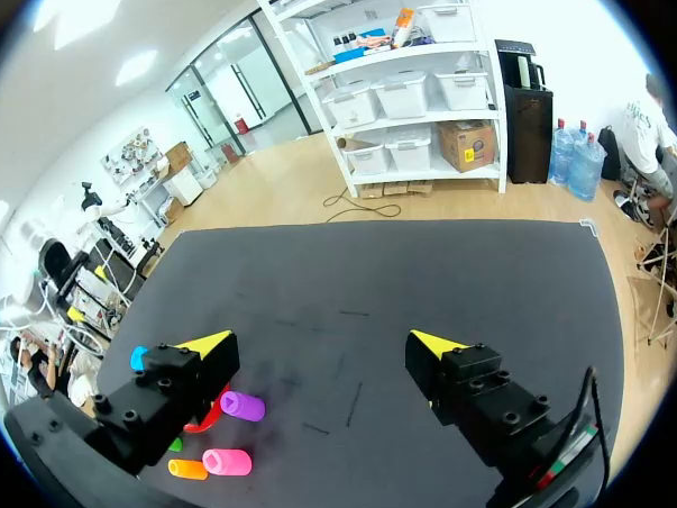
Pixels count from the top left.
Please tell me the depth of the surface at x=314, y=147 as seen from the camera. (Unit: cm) Roughly 285.8 cm
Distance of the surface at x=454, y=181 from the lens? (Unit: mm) Roughly 1496 mm
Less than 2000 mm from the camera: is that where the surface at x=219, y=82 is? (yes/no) No
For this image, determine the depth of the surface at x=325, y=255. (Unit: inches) Roughly 16.2 in
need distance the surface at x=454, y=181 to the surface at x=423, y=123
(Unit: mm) Roughly 463 mm
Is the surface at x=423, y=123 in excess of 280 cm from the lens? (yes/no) No
